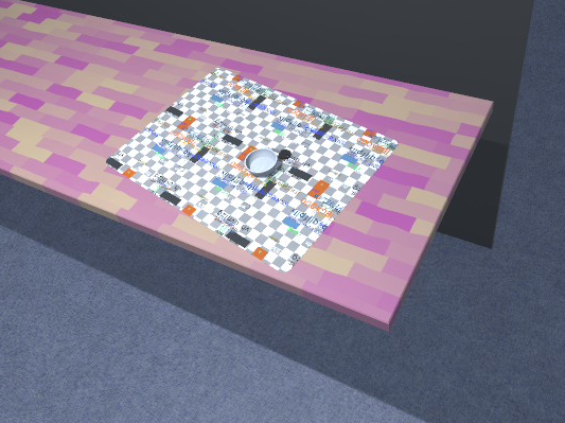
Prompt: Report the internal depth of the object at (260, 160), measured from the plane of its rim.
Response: Roughly 1.6 cm

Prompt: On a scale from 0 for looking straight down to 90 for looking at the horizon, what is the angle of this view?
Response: Roughly 39°

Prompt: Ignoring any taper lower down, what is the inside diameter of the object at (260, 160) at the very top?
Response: Roughly 6.0 cm

